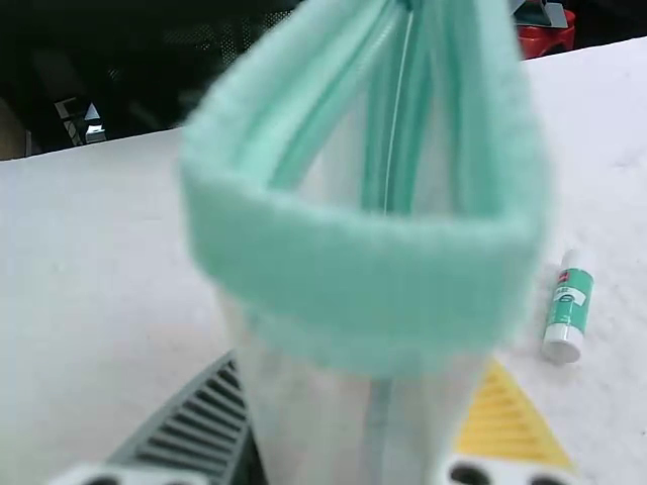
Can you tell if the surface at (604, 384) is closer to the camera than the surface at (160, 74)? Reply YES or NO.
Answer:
YES
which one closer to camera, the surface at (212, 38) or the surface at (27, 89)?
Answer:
the surface at (212, 38)
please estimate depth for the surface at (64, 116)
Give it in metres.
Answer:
1.400 m
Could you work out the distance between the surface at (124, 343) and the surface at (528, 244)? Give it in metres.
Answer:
0.266 m
